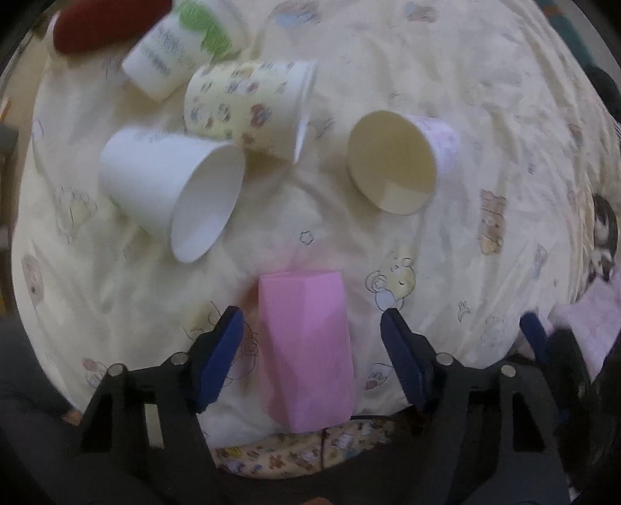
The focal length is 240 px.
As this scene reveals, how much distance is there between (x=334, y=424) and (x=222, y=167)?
16.1 cm

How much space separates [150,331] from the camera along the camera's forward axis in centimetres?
12.7

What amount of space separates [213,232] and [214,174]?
0.04 meters

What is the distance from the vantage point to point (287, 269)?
16.1 cm

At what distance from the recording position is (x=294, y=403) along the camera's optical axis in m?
0.11

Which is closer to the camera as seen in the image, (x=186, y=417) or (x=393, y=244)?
(x=186, y=417)

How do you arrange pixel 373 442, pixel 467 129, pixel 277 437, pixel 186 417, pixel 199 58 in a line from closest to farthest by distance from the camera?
1. pixel 186 417
2. pixel 199 58
3. pixel 467 129
4. pixel 277 437
5. pixel 373 442

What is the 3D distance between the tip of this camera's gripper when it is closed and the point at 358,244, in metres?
0.07

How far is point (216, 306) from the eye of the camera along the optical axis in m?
0.14

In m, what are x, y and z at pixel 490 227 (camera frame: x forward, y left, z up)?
(0.205, -0.193, 0.024)

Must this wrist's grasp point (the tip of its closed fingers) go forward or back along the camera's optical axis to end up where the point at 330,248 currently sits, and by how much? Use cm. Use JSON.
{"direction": "forward", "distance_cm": 3.7}

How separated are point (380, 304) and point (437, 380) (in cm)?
11.3

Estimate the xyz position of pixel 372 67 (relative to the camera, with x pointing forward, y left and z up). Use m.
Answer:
(0.166, -0.055, 0.165)

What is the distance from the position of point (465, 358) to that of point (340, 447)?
212 millimetres

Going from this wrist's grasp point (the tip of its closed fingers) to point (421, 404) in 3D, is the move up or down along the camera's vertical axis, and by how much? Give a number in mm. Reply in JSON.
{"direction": "down", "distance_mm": 18}

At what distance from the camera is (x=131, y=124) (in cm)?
13.0

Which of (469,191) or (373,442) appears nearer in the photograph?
(469,191)

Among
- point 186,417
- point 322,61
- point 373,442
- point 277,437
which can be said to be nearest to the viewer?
point 186,417

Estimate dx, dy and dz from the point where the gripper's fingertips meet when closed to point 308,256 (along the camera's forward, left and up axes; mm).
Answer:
(34, 2, 30)

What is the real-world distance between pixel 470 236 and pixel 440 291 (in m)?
0.07

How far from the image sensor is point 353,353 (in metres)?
0.18

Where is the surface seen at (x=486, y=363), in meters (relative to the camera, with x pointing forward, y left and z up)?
(0.210, -0.215, -0.139)

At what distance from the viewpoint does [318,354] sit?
0.387 feet

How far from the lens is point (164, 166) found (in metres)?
0.09

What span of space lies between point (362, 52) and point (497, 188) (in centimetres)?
20.3

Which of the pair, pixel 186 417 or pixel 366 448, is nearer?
pixel 186 417

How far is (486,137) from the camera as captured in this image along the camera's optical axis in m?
0.20
